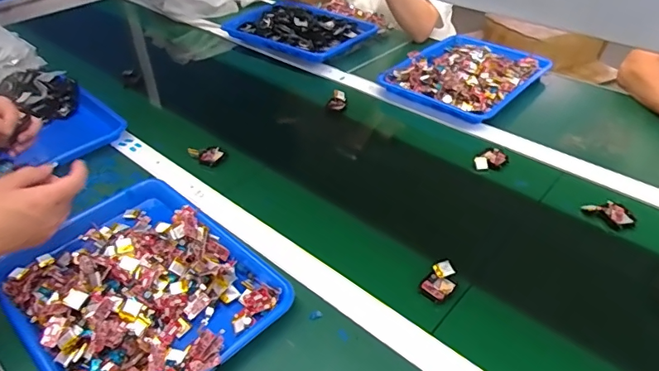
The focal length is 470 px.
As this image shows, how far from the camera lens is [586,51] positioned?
85.72 inches

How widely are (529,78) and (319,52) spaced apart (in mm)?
432

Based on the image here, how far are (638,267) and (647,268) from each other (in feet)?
0.058

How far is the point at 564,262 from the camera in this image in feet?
3.909

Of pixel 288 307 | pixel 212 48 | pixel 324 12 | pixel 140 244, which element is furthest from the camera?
pixel 212 48

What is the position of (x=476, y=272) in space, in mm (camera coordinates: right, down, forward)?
(424, 249, 1358)

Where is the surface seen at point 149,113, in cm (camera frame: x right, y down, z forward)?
(-59.3, -23.9, 155.2)

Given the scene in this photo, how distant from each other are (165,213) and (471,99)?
564mm

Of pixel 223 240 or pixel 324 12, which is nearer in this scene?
pixel 223 240

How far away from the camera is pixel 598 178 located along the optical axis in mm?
727

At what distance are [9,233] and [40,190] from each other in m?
0.054

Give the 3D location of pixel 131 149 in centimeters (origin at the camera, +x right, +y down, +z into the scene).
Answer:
(-34.2, -6.2, 81.3)

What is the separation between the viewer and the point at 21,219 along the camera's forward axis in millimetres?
509

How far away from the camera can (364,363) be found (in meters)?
0.500

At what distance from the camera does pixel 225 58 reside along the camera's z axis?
1486mm

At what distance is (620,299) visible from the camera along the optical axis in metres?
1.098

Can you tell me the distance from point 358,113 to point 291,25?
0.276 m

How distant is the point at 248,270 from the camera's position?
0.591m

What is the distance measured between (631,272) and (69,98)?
1271 millimetres

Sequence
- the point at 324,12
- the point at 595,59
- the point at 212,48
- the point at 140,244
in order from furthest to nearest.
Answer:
the point at 595,59 > the point at 212,48 > the point at 324,12 > the point at 140,244

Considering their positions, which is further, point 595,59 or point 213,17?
point 595,59

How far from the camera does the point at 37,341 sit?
49.9cm

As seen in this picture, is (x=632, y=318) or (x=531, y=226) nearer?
(x=632, y=318)
